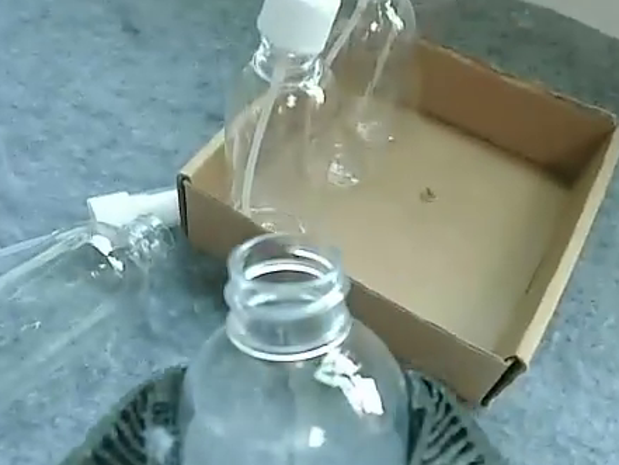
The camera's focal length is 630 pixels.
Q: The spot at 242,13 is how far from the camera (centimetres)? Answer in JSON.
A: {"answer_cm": 40.1}
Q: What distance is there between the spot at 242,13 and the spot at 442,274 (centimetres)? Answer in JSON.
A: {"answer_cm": 21.7}
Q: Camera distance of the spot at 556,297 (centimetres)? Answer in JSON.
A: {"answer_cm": 23.6}
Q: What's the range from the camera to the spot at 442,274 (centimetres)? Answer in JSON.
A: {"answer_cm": 28.8}
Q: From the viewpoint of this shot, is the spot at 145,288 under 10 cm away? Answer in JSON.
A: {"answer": false}
